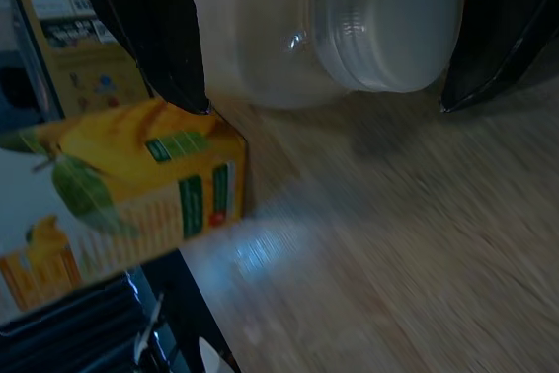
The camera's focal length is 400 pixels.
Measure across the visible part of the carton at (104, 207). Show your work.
Real span ≈ 8.3 cm
Opposite edges: (83, 117), (119, 270)
Apparent span = √((119 − 83)² + (270 − 117)²) = 157 px
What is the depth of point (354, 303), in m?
0.187
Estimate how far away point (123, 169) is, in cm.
19.2
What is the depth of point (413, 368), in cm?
16.5
